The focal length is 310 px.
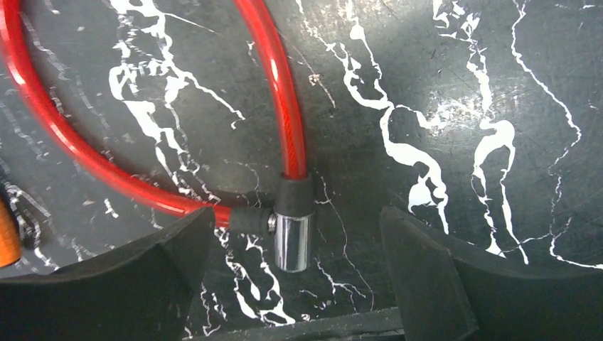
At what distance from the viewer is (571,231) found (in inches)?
6.70

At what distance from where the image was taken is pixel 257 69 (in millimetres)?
173

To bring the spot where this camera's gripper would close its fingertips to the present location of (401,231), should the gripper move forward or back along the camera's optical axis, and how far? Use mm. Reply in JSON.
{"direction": "back", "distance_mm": 32}

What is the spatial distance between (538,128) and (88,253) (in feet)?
1.075

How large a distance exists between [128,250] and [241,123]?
0.110 metres

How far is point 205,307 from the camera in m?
0.250

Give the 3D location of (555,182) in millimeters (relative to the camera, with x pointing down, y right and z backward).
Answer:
(5, 135, -163)

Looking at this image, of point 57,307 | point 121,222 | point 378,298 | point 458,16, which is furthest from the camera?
point 121,222

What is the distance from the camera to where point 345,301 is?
0.219m

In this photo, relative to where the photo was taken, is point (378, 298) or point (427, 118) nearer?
point (427, 118)

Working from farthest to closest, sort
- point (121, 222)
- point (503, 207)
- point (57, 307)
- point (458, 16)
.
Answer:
point (121, 222)
point (503, 207)
point (458, 16)
point (57, 307)

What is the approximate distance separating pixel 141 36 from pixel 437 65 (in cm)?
16.7

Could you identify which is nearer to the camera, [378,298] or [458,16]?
[458,16]

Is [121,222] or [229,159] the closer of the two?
[229,159]

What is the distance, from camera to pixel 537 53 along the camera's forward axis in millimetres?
144

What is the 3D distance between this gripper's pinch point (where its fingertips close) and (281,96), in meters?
0.062

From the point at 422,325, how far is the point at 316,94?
122 millimetres

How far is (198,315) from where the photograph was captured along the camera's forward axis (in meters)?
0.255

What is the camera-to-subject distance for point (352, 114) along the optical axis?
17.2 centimetres

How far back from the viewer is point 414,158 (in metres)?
0.173

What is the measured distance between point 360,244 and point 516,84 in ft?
0.402

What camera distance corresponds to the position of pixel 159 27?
176 mm

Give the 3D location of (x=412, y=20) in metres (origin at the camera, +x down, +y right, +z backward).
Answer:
(-0.075, 0.054, -0.150)

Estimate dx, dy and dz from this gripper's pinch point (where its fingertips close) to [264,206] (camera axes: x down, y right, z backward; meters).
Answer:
(0.004, -0.017, -0.055)

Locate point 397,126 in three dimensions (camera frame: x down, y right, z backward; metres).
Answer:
(-0.026, 0.052, -0.169)

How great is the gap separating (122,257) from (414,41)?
0.506 ft

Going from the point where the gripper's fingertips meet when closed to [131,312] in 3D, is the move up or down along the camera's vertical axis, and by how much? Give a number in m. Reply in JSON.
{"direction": "down", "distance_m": 0.017}
